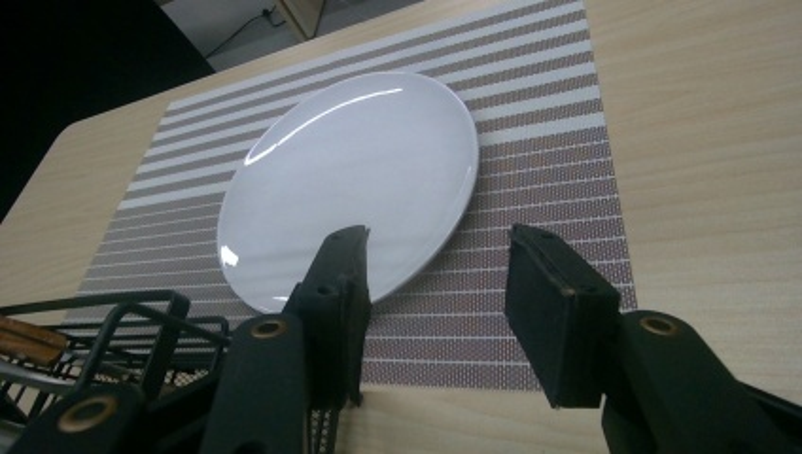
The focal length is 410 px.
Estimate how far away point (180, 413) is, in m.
0.063
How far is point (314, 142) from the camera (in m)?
0.331
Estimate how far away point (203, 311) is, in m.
0.300
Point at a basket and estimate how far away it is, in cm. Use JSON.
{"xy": [104, 331], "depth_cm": 9.5}
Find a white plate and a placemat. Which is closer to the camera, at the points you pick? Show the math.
White plate: pixel (350, 178), depth ≈ 29.8 cm
Placemat: pixel (568, 142), depth ≈ 24.8 cm
Comparison: 24.8 < 29.8
Answer: placemat
